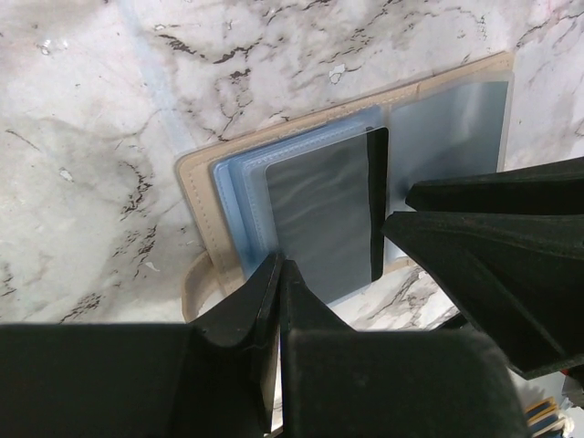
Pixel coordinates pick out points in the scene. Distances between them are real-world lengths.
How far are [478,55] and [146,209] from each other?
0.16 metres

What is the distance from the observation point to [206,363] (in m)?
0.04

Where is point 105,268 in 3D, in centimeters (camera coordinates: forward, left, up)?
(13.2, 7.0, -1.7)

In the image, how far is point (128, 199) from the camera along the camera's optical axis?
123 millimetres

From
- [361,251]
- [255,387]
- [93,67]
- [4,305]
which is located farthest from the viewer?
[361,251]

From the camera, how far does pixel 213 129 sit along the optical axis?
12.4 cm

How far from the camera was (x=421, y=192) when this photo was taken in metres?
0.17

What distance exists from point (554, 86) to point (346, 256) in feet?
0.49

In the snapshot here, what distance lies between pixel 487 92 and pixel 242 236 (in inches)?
5.40

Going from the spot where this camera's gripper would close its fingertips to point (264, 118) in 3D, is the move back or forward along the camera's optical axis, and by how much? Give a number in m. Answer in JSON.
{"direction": "back", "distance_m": 0.019}

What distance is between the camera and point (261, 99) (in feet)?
0.41

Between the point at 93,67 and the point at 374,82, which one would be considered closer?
the point at 93,67

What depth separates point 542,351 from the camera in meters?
0.13

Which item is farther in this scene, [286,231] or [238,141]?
[286,231]

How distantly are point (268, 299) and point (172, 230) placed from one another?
2.28 inches

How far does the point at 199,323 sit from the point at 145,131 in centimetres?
6.8

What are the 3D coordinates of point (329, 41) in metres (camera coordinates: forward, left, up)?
(0.126, -0.013, 0.064)

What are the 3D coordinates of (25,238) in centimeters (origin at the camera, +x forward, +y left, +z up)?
(11.4, 8.7, -0.5)

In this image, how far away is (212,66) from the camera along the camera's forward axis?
0.11 metres

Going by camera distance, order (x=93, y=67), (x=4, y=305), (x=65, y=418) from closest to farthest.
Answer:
(x=65, y=418) < (x=93, y=67) < (x=4, y=305)

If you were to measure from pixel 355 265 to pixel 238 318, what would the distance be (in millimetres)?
111

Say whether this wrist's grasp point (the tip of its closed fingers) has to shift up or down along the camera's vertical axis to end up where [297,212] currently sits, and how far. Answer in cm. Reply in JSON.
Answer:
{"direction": "up", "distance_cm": 2.3}

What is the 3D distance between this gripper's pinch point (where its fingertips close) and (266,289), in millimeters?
44

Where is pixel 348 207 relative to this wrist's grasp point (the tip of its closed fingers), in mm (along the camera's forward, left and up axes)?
(14, -31, 26)

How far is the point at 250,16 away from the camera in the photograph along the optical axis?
111 millimetres

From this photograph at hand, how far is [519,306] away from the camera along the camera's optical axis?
0.13 metres
